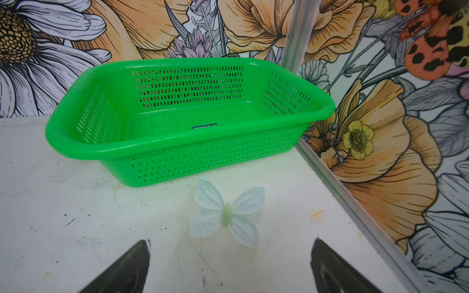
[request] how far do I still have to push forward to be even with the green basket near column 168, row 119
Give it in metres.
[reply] About 0.296 metres
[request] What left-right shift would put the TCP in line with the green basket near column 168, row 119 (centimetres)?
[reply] Left: 13.1 centimetres
